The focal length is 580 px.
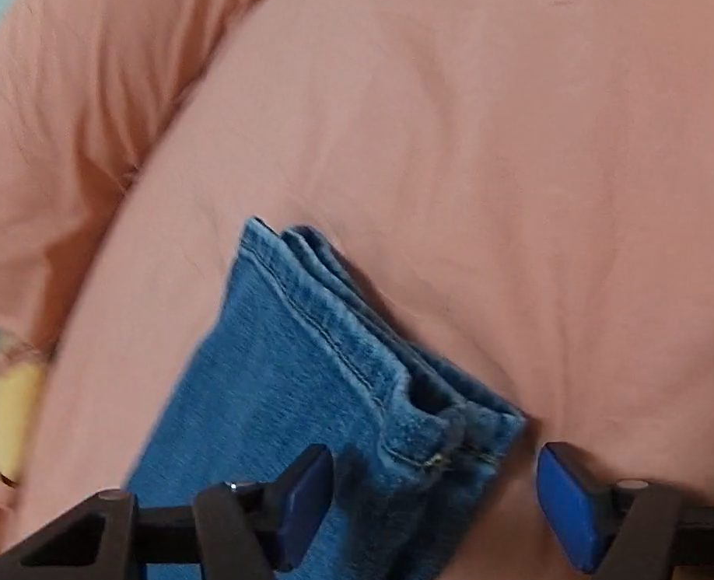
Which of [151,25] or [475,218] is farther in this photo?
[151,25]

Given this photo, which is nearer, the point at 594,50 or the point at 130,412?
the point at 594,50

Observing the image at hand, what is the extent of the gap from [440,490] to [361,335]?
5.2cm

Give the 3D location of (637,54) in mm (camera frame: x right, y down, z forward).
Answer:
(77, -68, 141)

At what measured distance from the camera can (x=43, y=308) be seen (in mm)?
669

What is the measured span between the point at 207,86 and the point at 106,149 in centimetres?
17.6

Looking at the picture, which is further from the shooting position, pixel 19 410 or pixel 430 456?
pixel 19 410

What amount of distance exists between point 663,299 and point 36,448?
0.731 m

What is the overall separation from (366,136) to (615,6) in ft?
0.394

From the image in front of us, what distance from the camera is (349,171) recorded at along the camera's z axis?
245 mm

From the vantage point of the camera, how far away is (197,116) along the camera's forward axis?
53.2 centimetres

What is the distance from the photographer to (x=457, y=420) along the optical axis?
0.124 meters

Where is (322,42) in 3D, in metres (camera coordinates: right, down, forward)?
(-0.026, -0.155, 0.342)

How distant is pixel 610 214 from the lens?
0.133 metres

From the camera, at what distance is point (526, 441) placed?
5.03 inches

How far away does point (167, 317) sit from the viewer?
1.213 feet

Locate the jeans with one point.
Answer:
(304, 379)

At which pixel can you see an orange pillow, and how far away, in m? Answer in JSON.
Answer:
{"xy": [78, 106], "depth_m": 0.617}

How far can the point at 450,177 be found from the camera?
0.617 ft
